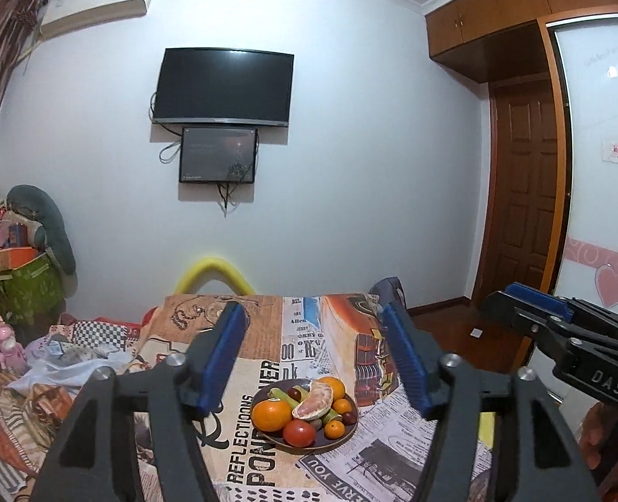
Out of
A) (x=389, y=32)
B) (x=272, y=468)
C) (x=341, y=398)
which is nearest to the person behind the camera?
(x=272, y=468)

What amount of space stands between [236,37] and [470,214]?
86.33 inches

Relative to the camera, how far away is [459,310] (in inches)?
84.14

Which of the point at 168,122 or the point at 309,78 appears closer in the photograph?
the point at 168,122

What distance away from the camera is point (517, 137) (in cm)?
153.7

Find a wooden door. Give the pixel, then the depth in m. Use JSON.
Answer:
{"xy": [526, 198], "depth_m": 1.565}

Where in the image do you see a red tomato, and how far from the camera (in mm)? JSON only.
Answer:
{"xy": [299, 432], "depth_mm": 347}

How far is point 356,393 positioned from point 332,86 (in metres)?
1.56

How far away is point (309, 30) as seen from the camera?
4.128 feet

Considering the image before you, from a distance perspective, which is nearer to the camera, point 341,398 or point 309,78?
point 341,398

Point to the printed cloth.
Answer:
(248, 472)

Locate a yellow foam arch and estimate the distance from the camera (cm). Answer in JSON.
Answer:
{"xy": [210, 268], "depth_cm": 142.7}

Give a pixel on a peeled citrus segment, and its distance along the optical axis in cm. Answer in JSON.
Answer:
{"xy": [313, 400], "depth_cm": 40.5}

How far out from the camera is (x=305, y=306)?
0.82 m

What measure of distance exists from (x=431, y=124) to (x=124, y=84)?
202.9 cm

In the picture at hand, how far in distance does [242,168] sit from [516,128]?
2.08 m

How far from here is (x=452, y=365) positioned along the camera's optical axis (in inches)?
2.69

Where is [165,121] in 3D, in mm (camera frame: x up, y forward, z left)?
(640, 1123, 731)

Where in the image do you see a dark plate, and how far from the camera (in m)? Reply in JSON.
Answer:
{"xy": [271, 436], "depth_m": 0.365}

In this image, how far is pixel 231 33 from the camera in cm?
113.7

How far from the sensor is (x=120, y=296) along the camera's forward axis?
1.31 m

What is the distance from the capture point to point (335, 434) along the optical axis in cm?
37.1

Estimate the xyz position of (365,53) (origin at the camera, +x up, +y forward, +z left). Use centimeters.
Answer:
(128.0, 140.0, -36.2)
